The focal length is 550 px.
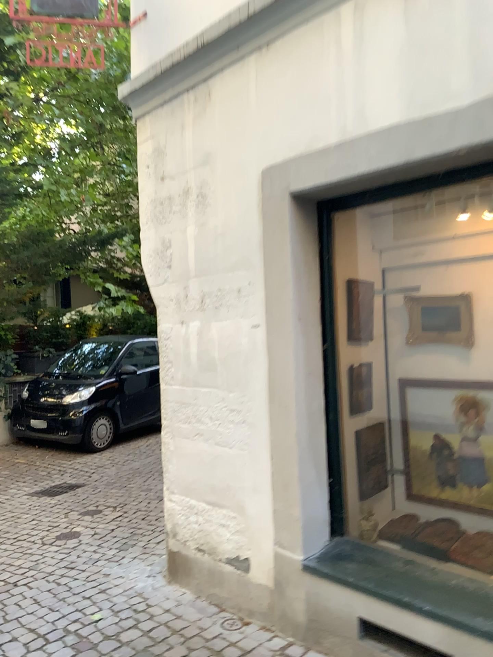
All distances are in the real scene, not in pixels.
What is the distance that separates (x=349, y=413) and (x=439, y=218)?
1075mm

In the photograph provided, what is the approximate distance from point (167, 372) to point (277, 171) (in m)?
1.30

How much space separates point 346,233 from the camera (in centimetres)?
281

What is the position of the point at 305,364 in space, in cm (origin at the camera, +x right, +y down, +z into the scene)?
(27, 19, 244)

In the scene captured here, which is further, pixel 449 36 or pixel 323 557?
pixel 323 557

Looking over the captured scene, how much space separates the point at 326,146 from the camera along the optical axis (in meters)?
2.30

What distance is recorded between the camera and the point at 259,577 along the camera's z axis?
2596 mm

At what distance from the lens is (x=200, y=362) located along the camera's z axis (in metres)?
2.94

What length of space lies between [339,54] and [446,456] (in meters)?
1.82

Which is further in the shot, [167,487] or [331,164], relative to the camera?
[167,487]

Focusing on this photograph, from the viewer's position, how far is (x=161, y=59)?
3.00 m

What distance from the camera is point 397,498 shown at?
9.70ft

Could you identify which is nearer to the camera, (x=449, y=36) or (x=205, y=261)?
(x=449, y=36)

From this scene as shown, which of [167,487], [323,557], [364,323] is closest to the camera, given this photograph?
[323,557]

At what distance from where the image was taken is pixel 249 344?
2.65 m

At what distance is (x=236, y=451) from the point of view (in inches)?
107

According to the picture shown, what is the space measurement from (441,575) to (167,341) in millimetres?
1772

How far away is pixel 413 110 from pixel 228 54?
45.4 inches

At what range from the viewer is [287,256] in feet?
8.01

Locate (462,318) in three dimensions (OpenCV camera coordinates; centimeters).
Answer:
(106, -1, 268)

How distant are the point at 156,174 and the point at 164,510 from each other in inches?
78.0

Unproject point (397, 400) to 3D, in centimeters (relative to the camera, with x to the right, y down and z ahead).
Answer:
(79, 41, 283)

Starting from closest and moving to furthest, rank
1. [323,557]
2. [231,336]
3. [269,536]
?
[323,557]
[269,536]
[231,336]
